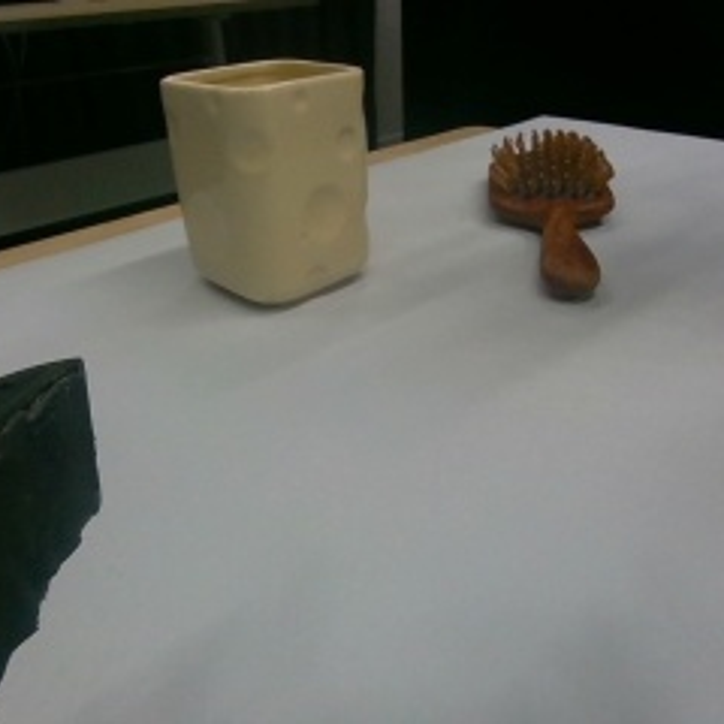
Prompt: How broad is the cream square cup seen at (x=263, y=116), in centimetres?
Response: 9.7 cm.

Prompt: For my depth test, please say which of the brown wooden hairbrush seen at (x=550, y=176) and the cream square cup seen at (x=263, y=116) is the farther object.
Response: The brown wooden hairbrush.

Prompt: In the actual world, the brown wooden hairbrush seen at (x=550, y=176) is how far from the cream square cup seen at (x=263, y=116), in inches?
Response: 9.2 in.

